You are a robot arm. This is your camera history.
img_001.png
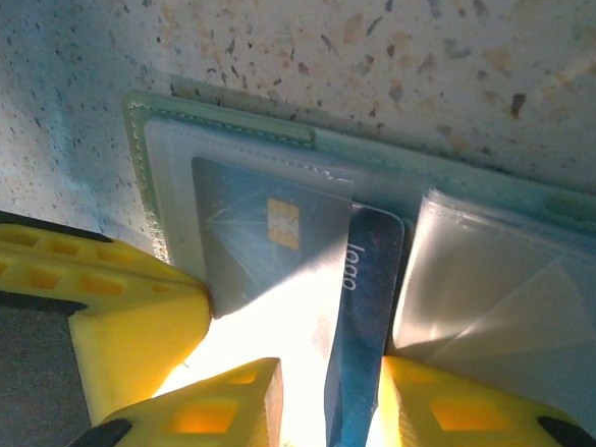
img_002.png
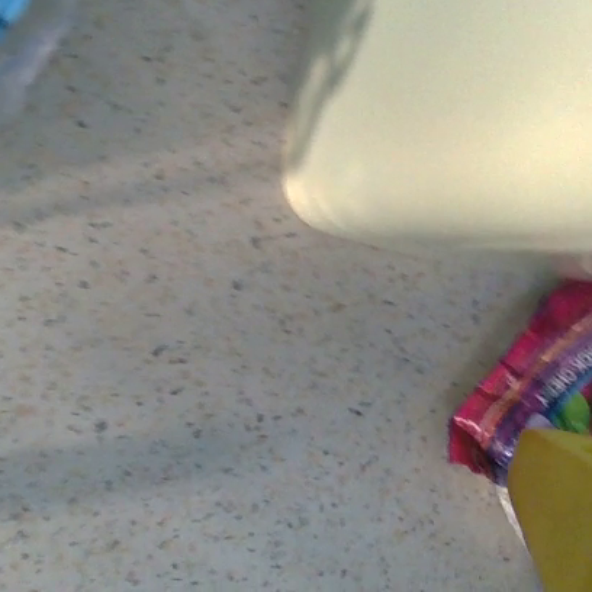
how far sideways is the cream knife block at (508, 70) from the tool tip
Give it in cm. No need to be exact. right: 6 centimeters
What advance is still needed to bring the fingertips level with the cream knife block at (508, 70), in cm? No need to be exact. approximately 6 centimeters
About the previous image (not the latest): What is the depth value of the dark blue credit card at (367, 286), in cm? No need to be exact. approximately 8 centimeters
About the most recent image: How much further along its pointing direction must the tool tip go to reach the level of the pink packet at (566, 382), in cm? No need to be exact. approximately 11 centimeters
